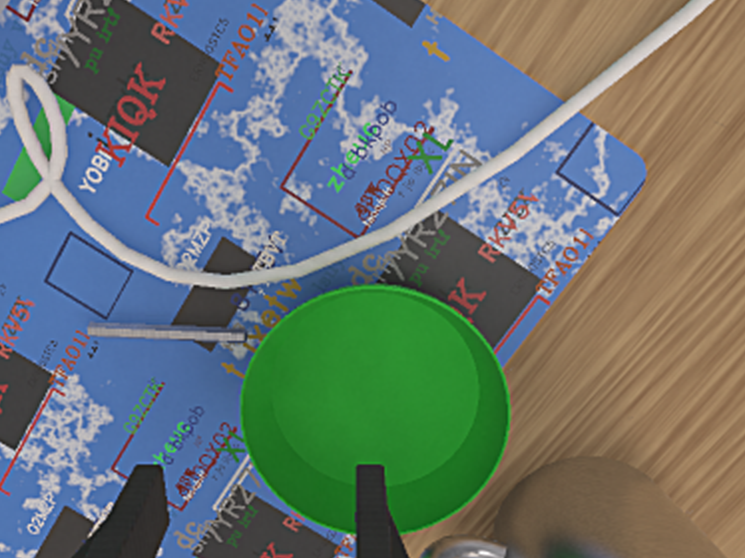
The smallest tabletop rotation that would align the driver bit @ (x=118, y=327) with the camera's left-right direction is 2°.
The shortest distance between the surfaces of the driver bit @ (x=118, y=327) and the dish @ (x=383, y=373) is 1.4 cm.
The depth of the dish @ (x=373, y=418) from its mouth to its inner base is 2.6 cm.
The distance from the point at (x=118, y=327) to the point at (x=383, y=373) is 11.6 cm.
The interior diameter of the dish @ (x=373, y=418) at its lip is 10.3 cm.
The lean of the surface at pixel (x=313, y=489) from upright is 19°.
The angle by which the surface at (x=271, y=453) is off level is 74°.
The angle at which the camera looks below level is 79°.
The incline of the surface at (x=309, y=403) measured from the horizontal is 0°.
